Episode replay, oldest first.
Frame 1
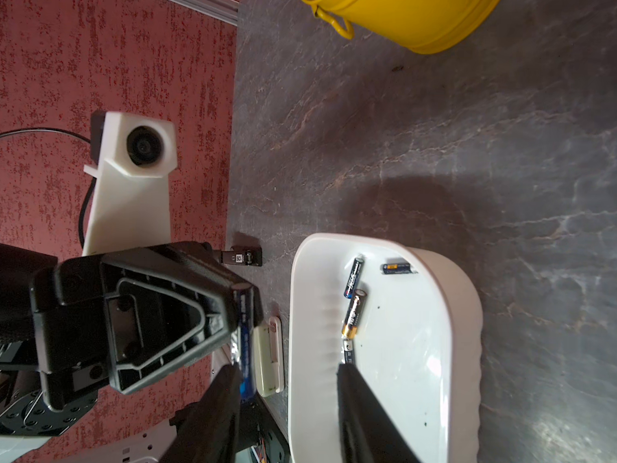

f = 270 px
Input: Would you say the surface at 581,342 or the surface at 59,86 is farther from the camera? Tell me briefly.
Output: The surface at 59,86 is more distant.
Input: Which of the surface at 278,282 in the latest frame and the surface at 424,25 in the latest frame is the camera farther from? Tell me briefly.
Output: The surface at 278,282 in the latest frame, it's more distant.
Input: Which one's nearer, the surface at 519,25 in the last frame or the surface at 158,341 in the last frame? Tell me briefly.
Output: The surface at 158,341 in the last frame, it seems.
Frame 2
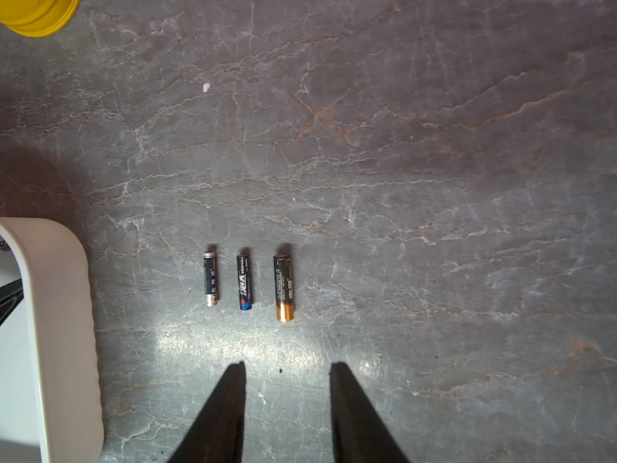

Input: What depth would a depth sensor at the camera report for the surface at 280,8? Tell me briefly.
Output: Approximately 21 centimeters.
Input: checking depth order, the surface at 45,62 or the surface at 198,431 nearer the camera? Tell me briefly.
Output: Pretty sure it's the surface at 198,431.
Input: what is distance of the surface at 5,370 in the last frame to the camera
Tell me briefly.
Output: Estimated at 24 centimeters.
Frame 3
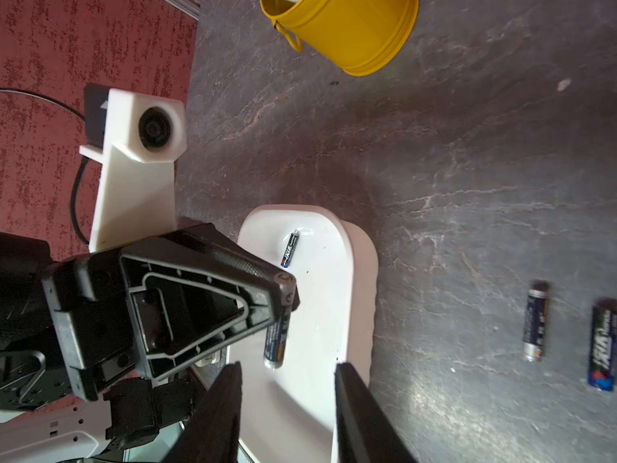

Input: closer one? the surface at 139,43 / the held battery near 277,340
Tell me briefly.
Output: It looks like the held battery near 277,340 is nearer.
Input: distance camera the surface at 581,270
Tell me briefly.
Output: It's roughly 19 centimeters from the lens.
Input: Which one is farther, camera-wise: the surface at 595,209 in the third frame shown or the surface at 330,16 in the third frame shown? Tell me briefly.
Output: That's the surface at 330,16 in the third frame shown.
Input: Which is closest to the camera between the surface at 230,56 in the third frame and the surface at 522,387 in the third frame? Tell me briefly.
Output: The surface at 522,387 in the third frame sits closer.
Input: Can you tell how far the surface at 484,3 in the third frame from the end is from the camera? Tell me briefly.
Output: I'd say 19 centimeters.
